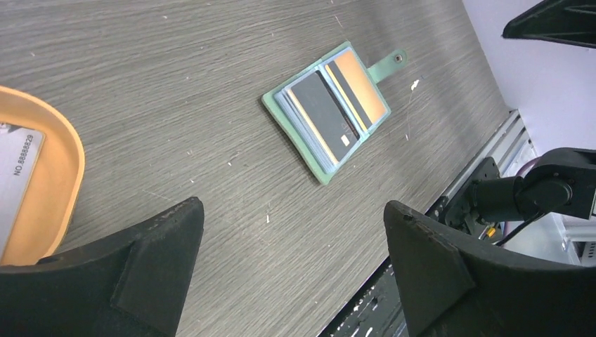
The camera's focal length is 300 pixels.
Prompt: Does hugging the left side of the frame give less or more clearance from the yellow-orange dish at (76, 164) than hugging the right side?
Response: less

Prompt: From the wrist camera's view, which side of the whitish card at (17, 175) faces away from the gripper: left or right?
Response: left

